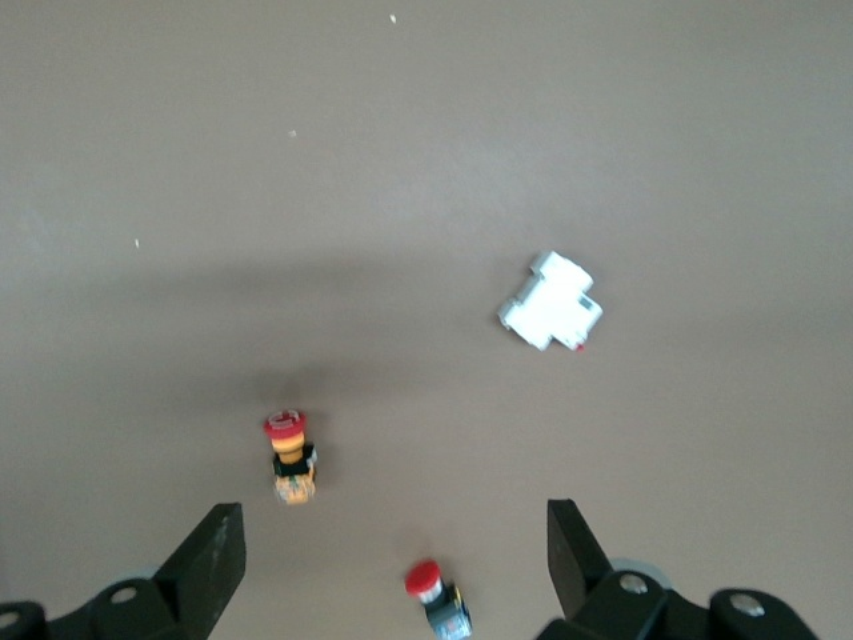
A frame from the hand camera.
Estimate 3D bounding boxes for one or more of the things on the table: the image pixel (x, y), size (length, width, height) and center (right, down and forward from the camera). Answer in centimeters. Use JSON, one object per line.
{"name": "toy figure with red cap", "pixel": [293, 459], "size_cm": [8.3, 3.9, 3.1], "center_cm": [-12.2, 12.5, 47.7]}

